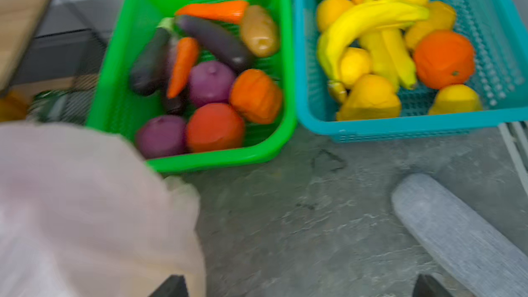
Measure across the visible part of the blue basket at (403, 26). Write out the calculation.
Physical size ≈ 25.9 cm
Endpoints: (295, 37), (518, 15)
Apparent size = √((518 - 295)² + (37 - 15)²) = 224 px
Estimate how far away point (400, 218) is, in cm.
33.0
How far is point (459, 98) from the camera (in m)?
0.347
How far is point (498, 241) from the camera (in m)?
0.291
